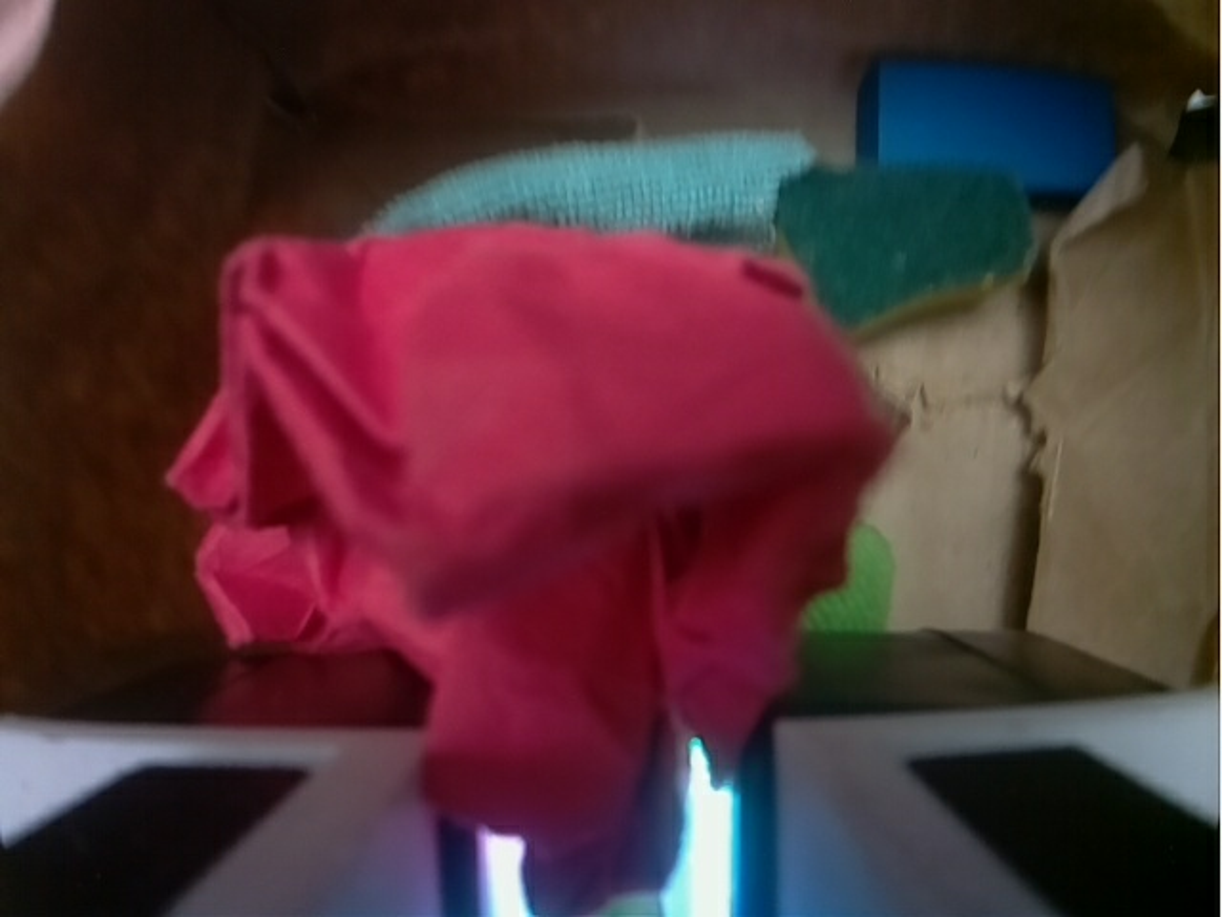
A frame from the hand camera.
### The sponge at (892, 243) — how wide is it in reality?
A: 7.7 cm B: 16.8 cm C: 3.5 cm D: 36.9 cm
C

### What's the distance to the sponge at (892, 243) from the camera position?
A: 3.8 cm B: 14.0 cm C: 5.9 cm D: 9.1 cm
B

